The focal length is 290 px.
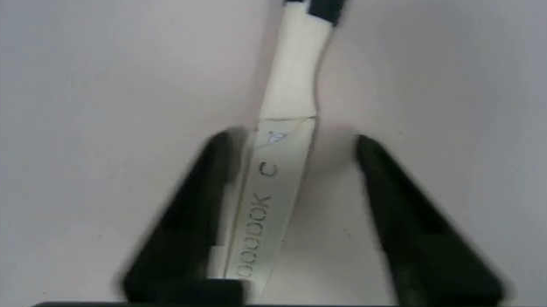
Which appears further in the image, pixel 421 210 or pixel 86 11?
pixel 86 11

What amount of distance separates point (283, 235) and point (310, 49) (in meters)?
0.082

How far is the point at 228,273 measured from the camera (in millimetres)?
137

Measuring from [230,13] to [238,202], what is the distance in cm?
8.6

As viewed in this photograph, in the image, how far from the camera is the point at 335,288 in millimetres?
148

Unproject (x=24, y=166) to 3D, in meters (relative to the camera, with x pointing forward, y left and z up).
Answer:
(0.137, 0.121, -0.006)

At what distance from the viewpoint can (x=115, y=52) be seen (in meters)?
0.131

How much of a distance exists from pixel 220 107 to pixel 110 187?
6.7 cm

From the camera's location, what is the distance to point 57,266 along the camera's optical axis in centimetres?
14.6

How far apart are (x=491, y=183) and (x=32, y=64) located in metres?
0.227

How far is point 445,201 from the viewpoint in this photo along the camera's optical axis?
0.142 m

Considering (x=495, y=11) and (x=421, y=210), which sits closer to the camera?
(x=421, y=210)

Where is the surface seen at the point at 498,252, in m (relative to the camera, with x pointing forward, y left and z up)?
(0.146, -0.115, -0.051)

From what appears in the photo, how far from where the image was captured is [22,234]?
143mm

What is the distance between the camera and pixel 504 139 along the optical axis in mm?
138

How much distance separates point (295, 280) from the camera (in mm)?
148
